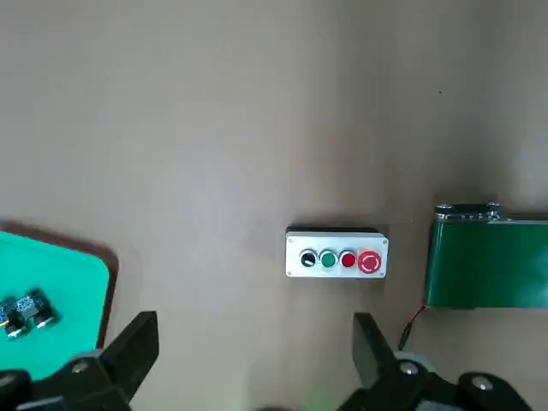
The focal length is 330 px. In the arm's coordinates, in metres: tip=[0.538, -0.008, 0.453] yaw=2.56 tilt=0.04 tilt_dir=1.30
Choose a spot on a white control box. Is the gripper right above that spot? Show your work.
White control box: pixel (318, 254)
Going straight down, the gripper lands at: (271, 196)
Error right in the picture ≈ 0.080 m
Error up in the picture ≈ -0.090 m
Picture right, in the arm's axes = (cos(yaw), sin(yaw)) = (cos(2.56), sin(2.56)) = (-0.836, 0.549)
Picture up, in the arm's axes = (-sin(yaw), cos(yaw)) = (-0.549, -0.836)
Move = error right × picture right + error up × picture up = 0.080 × (-0.836, 0.549) + (-0.090) × (-0.549, -0.836) = (-0.017, 0.119) m
Target = tip + move = (0.538, -0.008) + (-0.017, 0.119) = (0.521, 0.111) m
Length of the move = √((-0.017)² + 0.119²) = 0.120 m
Lined up (within 0.02 m)? 0.120 ≥ 0.02, so no
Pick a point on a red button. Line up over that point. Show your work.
Red button: pixel (370, 260)
Going straight down, the gripper lands at: (271, 196)
Error right in the picture ≈ 0.161 m
Error up in the picture ≈ -0.096 m
Picture right, in the arm's axes = (cos(yaw), sin(yaw)) = (cos(2.56), sin(2.56)) = (-0.836, 0.549)
Picture up, in the arm's axes = (-sin(yaw), cos(yaw)) = (-0.549, -0.836)
Move = error right × picture right + error up × picture up = 0.161 × (-0.836, 0.549) + (-0.096) × (-0.549, -0.836) = (-0.082, 0.169) m
Target = tip + move = (0.538, -0.008) + (-0.082, 0.169) = (0.456, 0.161) m
Length of the move = √((-0.082)² + 0.169²) = 0.188 m
Lined up before the move (within 0.02 m)? 0.188 ≥ 0.02, so no
